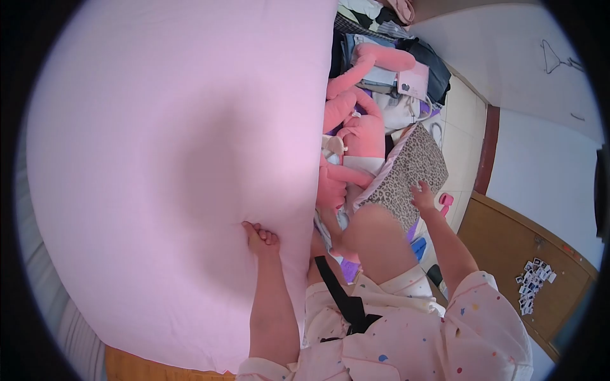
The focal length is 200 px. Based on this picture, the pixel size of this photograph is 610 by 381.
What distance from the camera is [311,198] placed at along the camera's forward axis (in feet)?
1.86

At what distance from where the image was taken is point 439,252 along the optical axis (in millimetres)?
377

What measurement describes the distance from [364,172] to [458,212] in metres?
1.96

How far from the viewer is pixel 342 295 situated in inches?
15.52

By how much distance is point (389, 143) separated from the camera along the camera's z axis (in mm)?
1029

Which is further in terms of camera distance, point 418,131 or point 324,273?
point 418,131

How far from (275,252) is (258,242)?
0.06 metres

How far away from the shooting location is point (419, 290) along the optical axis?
1.249 feet

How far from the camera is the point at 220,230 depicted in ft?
1.60

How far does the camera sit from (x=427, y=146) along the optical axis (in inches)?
36.03

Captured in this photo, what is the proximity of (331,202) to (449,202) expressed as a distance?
1425mm

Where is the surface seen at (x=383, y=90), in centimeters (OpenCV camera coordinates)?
(39.1, -57.2, 93.7)

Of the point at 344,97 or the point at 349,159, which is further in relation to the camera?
the point at 349,159

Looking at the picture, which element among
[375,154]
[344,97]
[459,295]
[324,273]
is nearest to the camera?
[459,295]

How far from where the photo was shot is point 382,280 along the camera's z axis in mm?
426

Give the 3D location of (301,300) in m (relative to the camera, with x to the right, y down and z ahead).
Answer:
(-0.046, 0.404, 0.655)

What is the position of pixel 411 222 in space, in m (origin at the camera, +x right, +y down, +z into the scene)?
(0.531, 0.157, 0.952)

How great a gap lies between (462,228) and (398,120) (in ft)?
7.25

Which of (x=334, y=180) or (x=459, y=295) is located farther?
(x=334, y=180)

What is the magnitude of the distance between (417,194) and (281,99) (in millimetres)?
436

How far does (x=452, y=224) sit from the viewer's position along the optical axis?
2.08m

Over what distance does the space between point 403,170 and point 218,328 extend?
3.737ft

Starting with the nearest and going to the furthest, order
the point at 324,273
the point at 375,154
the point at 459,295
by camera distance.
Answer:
the point at 459,295, the point at 324,273, the point at 375,154
